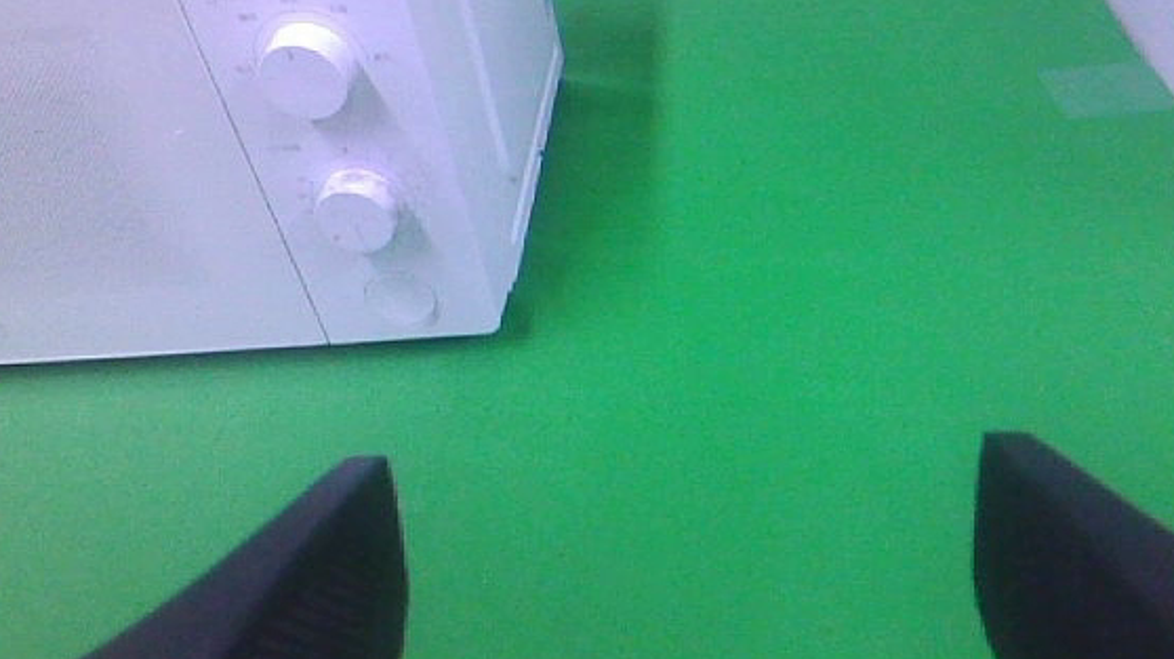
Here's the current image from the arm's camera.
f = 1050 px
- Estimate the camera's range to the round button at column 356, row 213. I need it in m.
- Maybe 0.476 m.
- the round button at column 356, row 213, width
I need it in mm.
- The round button at column 356, row 213: about 35 mm.
